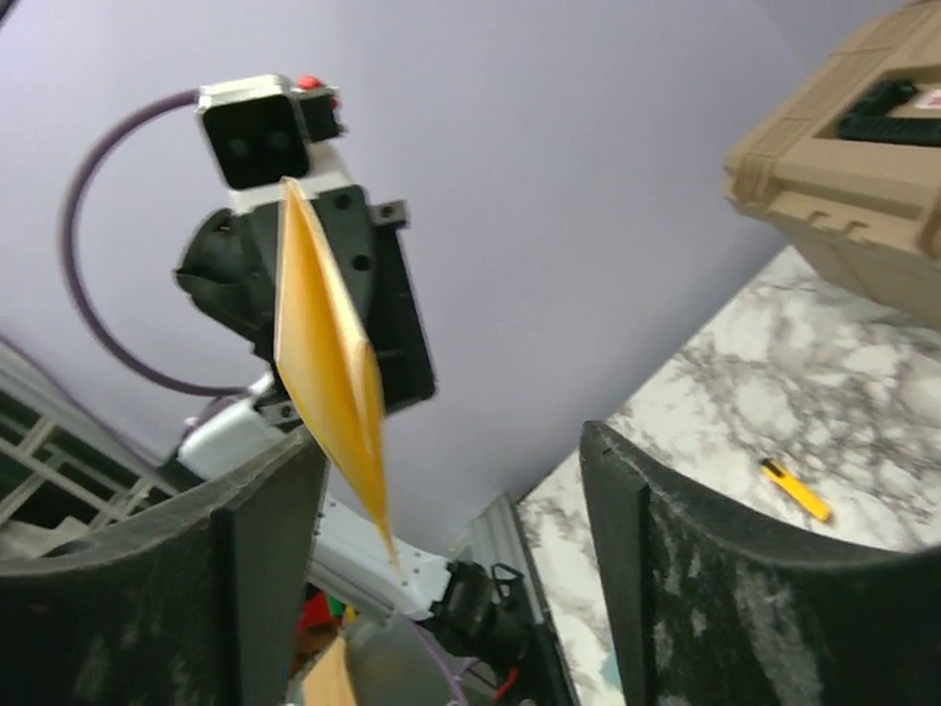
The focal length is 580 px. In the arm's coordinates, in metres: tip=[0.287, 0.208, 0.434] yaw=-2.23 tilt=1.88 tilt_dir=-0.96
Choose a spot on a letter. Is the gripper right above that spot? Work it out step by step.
Letter: at (331, 368)
Spot straight below the gripper: (452, 432)
Error right in the image ~ -0.001 m
Error up in the image ~ -0.011 m, after correcting for the viewing angle (in raw pixels, the point is above the landing spot)
Image right, in the arm's axes = (cos(yaw), sin(yaw)) = (cos(-2.23), sin(-2.23)) = (-0.612, -0.790)
Image up, in the arm's axes = (-sin(yaw), cos(yaw)) = (0.790, -0.612)
Move = error right * image right + error up * image up = -0.001 * (-0.612, -0.790) + (-0.011) * (0.790, -0.612) = (-0.008, 0.008) m
Goal = tip + move = (0.287, 0.208) + (-0.008, 0.008) = (0.279, 0.216) m
Distance to move = sqrt((-0.008)**2 + 0.008**2) = 0.011 m
Lined up (within 0.02 m)? 0.011 < 0.02, so yes
